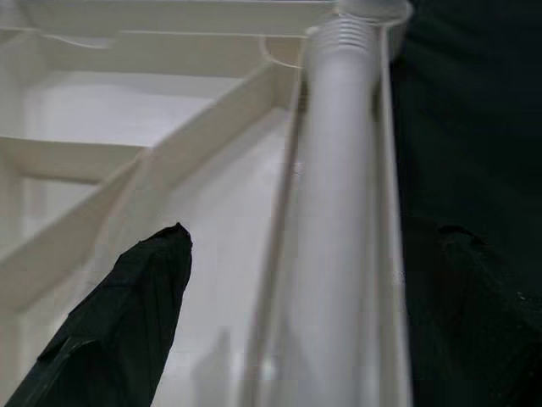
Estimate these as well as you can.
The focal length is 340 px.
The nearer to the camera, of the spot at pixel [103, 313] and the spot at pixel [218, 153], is the spot at pixel [103, 313].
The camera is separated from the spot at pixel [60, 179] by twenty-two centimetres.
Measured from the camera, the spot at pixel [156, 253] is eight centimetres away.
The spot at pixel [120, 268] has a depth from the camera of seven centimetres.
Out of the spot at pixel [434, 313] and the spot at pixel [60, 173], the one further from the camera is the spot at pixel [60, 173].
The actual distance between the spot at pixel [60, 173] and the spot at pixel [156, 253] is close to seventeen centimetres.
